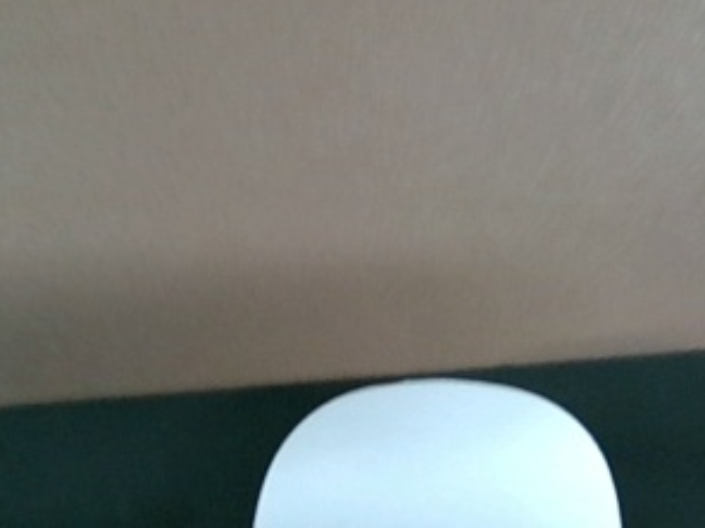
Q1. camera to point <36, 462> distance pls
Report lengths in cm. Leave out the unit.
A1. 20.9

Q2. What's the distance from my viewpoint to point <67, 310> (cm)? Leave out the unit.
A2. 20.6

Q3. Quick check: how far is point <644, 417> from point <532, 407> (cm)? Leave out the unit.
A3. 6.5

